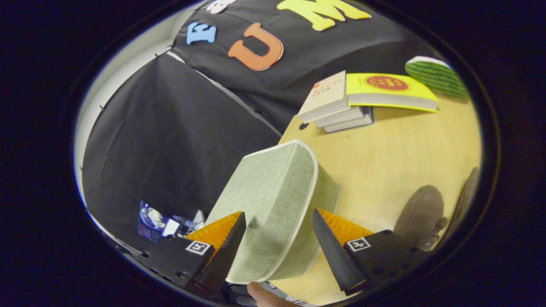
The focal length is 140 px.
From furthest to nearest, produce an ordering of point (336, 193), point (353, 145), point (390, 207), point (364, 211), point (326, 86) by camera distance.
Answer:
point (326, 86) > point (353, 145) > point (336, 193) > point (364, 211) > point (390, 207)

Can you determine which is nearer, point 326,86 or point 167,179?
point 326,86

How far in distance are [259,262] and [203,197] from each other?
3.146ft

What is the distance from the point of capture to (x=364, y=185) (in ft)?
0.873

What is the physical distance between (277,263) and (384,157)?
33.1 centimetres

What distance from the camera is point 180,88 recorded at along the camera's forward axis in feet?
2.394

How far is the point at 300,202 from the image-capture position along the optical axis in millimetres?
187

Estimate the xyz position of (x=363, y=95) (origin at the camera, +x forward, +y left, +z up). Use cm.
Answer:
(28.9, -23.4, 19.7)

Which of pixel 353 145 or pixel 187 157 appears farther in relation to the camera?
pixel 187 157

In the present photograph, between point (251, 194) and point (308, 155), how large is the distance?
116mm

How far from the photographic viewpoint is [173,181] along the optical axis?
805mm

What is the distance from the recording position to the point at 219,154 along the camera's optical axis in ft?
3.036

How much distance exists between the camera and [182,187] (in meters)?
0.840

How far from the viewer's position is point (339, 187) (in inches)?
11.73

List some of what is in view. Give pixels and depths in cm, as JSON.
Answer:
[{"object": "light wooden table", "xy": [396, 166], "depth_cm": 22.5}, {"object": "pale green fabric-covered storage box", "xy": [273, 200], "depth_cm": 17.1}]

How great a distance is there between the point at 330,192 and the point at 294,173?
0.398 ft

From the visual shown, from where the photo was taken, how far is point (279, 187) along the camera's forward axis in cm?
18.1

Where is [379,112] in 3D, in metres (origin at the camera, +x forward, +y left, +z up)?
(0.350, -0.340, 0.177)
